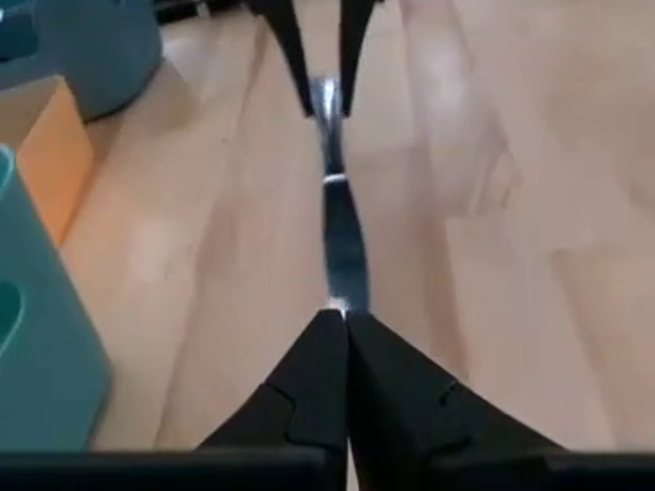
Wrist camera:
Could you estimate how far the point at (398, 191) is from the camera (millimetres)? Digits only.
352
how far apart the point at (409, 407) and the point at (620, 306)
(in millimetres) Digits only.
224
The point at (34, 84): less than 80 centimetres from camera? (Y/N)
Y
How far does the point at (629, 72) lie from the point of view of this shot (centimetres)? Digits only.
38.9
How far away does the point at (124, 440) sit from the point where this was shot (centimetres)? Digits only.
26.3
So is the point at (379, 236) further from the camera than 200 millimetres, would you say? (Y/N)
Y
